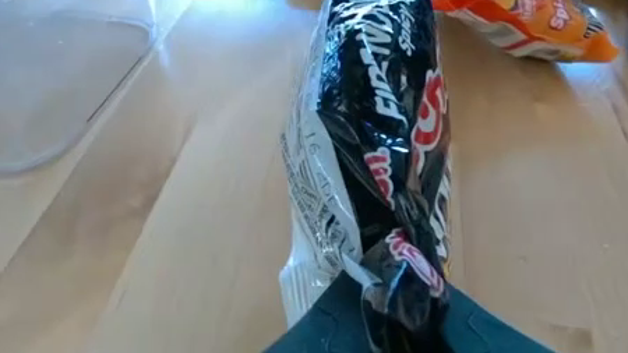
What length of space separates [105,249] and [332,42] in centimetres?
14.3

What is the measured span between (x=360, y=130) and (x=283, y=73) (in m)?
0.195

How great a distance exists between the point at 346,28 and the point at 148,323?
0.436ft

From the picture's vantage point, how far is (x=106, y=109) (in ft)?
0.848

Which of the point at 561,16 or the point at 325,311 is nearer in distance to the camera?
the point at 325,311

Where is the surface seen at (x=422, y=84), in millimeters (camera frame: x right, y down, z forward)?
(25, -21, 104)

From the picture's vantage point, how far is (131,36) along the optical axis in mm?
308

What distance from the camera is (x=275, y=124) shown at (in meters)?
0.249

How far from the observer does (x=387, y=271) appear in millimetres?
80

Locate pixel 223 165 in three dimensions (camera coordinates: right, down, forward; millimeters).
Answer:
(-45, -5, 228)

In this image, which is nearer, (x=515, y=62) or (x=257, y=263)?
(x=257, y=263)

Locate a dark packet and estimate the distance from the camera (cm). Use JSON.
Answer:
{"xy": [381, 115], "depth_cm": 9.7}

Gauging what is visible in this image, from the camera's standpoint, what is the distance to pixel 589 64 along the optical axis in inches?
11.35

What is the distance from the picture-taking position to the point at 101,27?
0.316 m

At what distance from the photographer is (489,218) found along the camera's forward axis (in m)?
0.205

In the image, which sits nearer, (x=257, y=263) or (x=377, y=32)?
(x=377, y=32)

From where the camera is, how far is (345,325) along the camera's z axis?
67 mm

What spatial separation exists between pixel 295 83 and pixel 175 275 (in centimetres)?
13.8
